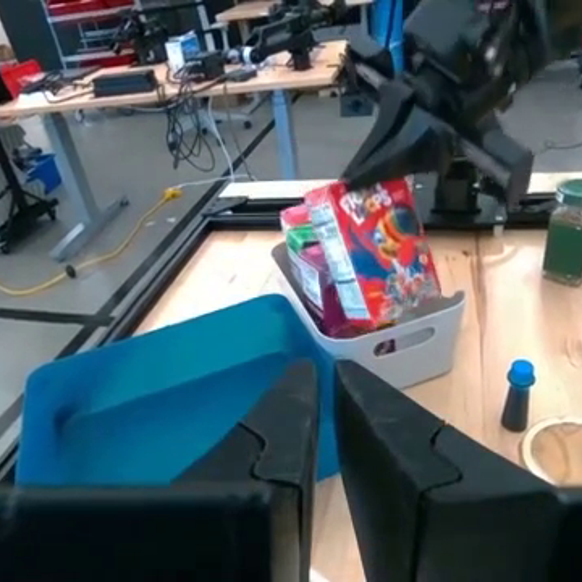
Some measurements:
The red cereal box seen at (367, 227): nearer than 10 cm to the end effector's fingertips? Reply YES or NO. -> NO
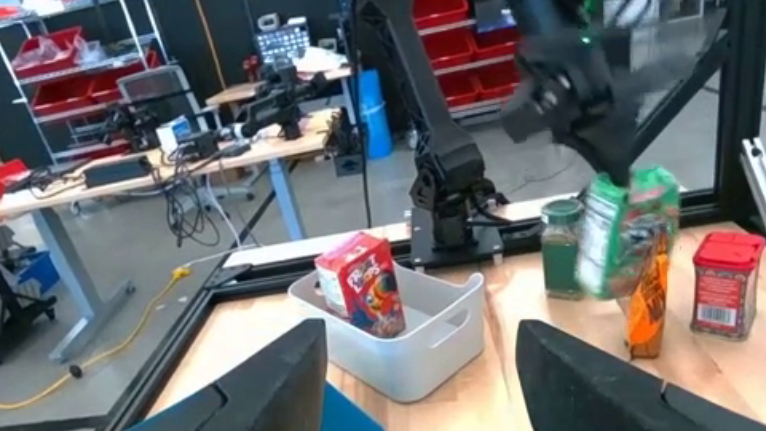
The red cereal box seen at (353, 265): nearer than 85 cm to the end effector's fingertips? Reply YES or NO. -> YES
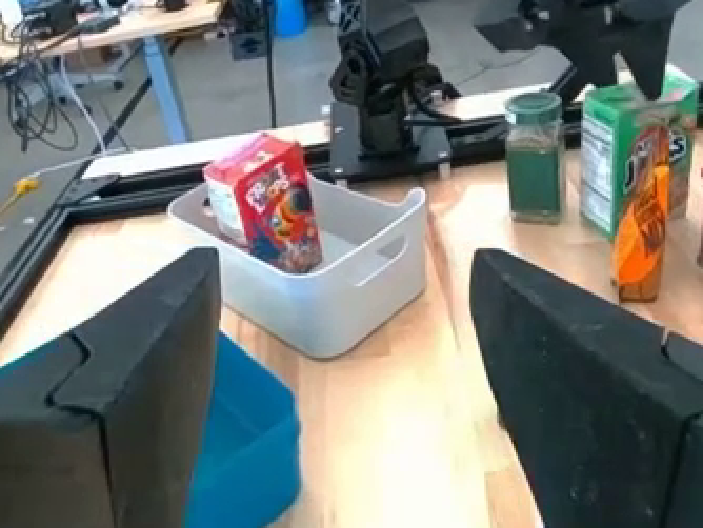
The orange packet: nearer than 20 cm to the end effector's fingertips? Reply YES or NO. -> NO
